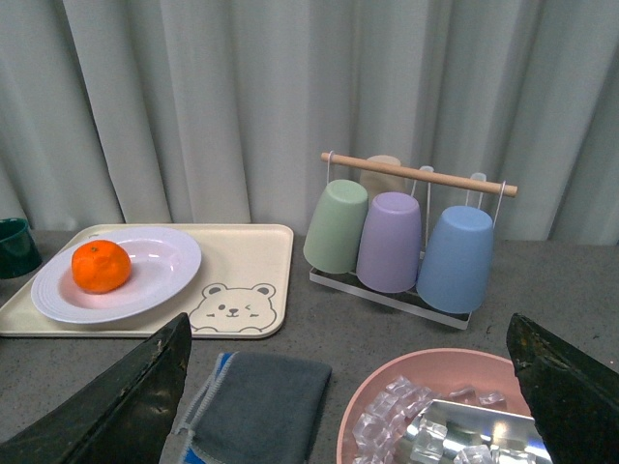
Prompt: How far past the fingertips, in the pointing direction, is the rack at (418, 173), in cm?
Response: Around 38.6 centimeters

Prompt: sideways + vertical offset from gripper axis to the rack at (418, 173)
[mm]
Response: 128 millimeters to the right, 105 millimeters down

